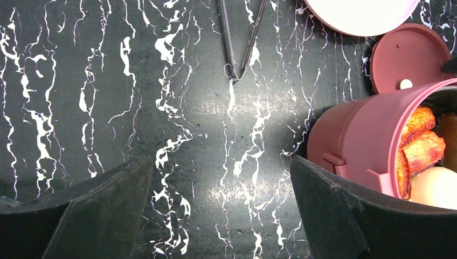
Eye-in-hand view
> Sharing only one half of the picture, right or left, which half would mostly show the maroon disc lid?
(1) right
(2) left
(1)
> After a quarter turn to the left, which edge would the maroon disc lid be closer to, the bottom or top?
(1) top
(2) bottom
(1)
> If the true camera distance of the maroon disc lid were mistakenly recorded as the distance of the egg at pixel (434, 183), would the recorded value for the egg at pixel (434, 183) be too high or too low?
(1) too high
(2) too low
(1)
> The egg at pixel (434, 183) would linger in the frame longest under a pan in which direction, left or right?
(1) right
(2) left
(1)
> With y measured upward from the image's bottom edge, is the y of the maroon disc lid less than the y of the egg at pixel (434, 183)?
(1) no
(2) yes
(1)
